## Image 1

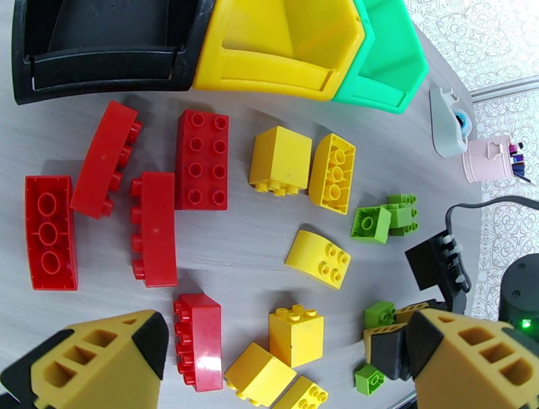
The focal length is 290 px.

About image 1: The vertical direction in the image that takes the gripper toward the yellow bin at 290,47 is up.
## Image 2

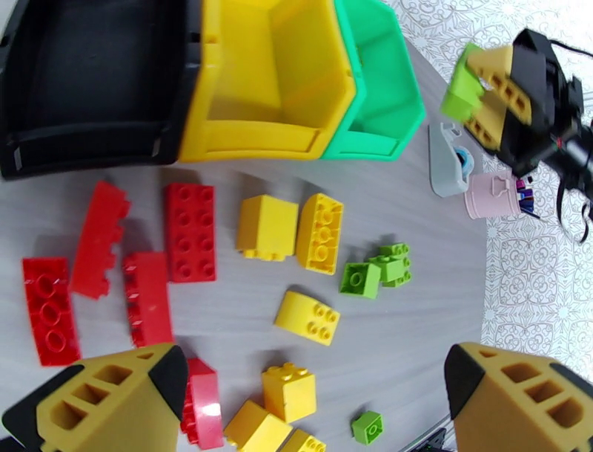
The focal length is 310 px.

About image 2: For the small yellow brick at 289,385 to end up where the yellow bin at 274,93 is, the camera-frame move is 2 centimetres to the left, 24 centimetres up and 5 centimetres forward.
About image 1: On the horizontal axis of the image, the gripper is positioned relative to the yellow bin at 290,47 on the left.
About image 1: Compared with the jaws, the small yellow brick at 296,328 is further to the right in the image.
